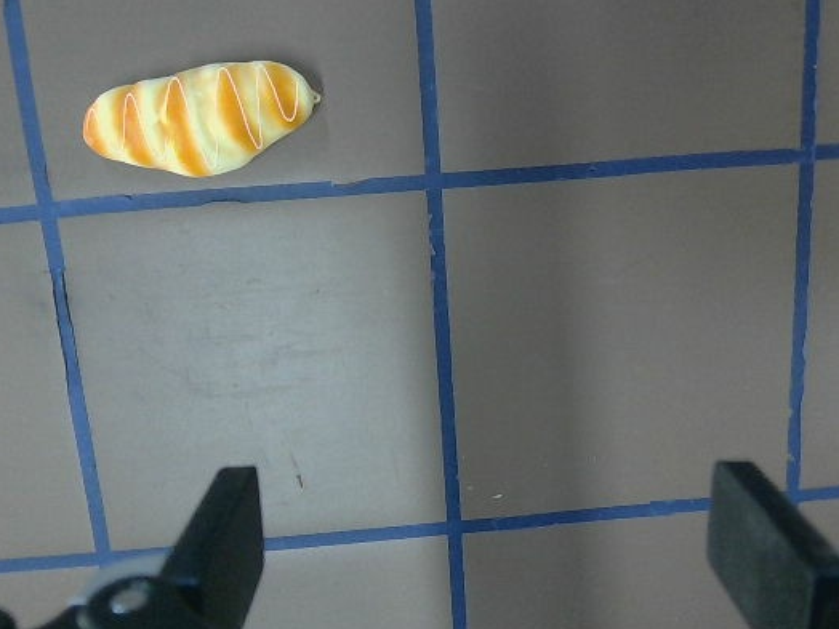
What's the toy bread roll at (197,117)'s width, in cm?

~6.0 centimeters

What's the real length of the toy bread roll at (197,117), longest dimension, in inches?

~5.4 inches

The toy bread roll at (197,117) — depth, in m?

~0.421 meters

